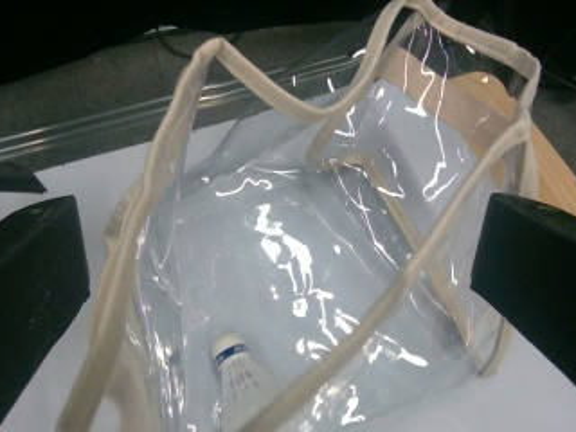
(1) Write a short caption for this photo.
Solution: Shuttlecock in a clear bag
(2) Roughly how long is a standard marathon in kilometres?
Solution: A standard marathon is about 42.2 kilometres long.
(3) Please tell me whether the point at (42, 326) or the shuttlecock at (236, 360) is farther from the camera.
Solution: The more distant is the shuttlecock at (236, 360).
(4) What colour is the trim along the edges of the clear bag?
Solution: The trim is beige.
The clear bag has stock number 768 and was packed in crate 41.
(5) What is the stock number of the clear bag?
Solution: The clear bag's stock number is 768.
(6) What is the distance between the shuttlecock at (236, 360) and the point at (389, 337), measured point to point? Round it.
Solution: Looks like 12 cm.
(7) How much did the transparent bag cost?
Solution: I can't tell the bag's price from the photo.
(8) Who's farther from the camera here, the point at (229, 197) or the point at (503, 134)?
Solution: The point at (229, 197) is the farther one.
